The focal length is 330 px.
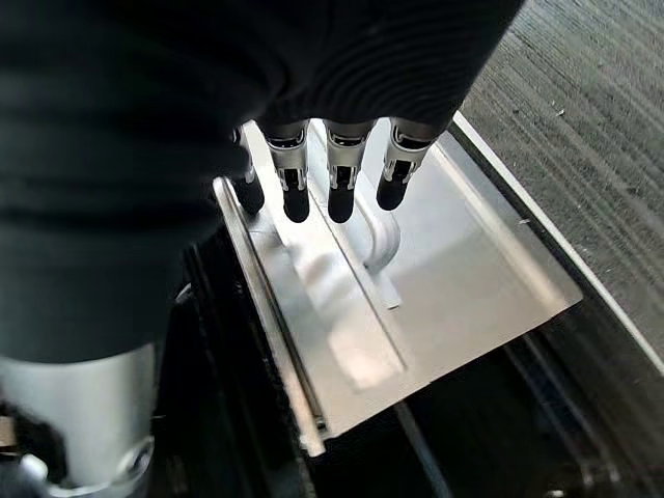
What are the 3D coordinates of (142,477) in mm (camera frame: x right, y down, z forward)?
(-55, 66, 104)

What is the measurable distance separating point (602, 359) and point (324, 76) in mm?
246

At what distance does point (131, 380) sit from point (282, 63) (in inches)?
2.42

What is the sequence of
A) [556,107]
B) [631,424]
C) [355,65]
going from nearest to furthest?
[355,65] < [631,424] < [556,107]

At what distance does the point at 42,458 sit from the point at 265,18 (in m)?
0.104

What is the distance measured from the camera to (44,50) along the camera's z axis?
3.1 cm

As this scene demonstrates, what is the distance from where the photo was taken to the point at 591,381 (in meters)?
0.202

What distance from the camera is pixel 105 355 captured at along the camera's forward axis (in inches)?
2.17

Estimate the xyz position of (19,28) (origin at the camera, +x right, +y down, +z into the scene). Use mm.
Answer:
(-33, -27, 36)

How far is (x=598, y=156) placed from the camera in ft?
1.893

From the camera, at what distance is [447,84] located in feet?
0.220

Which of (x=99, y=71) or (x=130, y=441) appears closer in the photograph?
(x=99, y=71)

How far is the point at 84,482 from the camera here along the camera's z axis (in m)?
0.093

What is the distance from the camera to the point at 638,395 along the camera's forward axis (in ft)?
0.647

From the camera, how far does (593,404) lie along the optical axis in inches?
7.87

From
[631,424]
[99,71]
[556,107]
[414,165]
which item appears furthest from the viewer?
[556,107]

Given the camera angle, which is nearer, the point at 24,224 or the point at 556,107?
the point at 24,224

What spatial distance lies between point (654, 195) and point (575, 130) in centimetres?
17.2

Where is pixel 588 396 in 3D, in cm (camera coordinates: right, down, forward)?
(16.7, 7.9, 20.1)

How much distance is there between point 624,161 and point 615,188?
0.158 ft

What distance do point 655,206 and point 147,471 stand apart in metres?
0.746

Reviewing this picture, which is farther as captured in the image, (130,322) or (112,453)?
(112,453)

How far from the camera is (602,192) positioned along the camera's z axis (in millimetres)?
565
